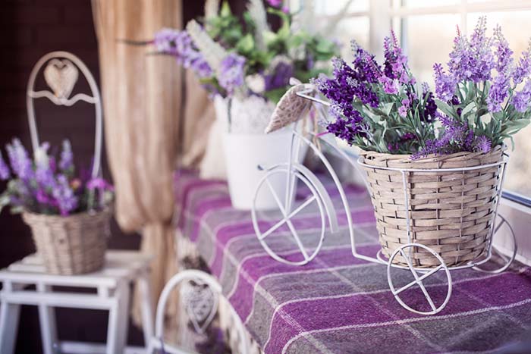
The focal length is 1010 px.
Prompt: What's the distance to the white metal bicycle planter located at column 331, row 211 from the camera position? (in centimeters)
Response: 116.0cm or so.

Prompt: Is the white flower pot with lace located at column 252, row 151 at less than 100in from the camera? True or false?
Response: true

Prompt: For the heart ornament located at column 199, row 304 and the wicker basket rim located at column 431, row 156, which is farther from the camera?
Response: That's the heart ornament.

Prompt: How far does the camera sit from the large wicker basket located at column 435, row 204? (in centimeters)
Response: Somewhere near 102.1cm.

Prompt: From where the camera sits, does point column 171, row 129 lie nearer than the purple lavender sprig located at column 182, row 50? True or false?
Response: false

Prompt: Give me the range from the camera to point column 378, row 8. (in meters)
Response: Somewhere near 1.520m.

